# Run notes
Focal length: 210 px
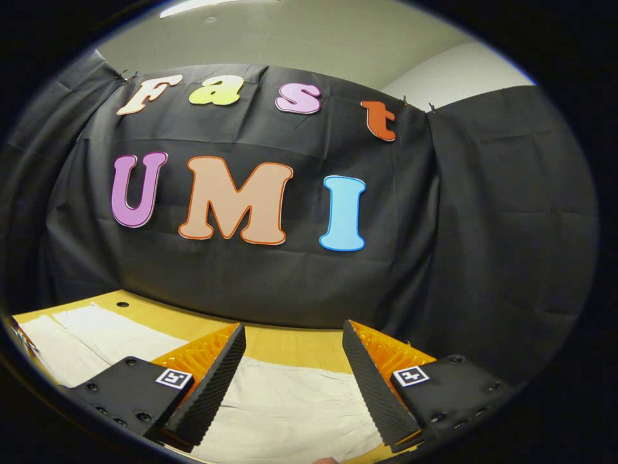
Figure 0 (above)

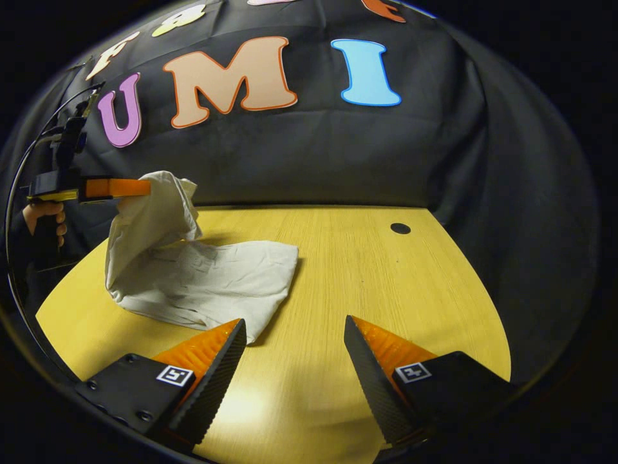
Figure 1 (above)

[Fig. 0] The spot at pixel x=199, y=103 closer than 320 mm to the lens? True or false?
False
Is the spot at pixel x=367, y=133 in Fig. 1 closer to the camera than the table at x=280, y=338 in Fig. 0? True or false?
True
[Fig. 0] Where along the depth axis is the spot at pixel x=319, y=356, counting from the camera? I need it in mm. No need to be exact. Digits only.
495
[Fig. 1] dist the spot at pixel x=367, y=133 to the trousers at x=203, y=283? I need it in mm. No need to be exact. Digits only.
541
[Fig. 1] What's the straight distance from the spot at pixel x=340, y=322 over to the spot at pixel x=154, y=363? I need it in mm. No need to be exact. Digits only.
260
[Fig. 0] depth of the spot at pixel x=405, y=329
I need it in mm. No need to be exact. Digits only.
773
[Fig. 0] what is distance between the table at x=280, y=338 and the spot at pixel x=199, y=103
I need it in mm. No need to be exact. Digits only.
1028
